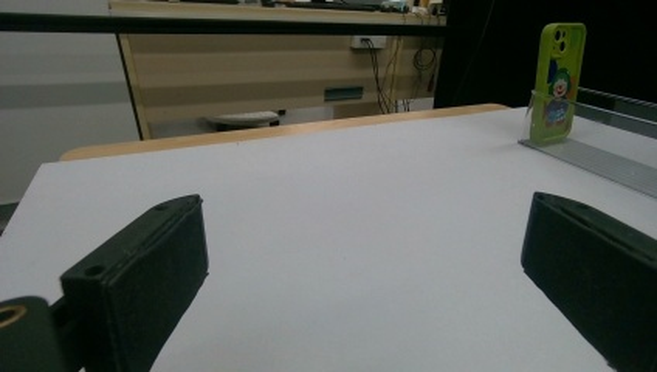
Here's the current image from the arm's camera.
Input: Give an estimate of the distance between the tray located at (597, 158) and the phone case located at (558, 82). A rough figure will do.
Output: 12 cm
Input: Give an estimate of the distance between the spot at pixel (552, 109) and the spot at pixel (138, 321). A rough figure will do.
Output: 50 cm
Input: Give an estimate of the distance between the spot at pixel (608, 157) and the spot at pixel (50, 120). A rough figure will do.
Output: 150 cm
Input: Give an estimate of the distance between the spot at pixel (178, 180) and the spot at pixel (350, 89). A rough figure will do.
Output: 142 cm
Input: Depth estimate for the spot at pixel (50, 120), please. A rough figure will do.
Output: 115 cm
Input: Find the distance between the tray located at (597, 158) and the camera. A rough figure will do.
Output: 39 cm
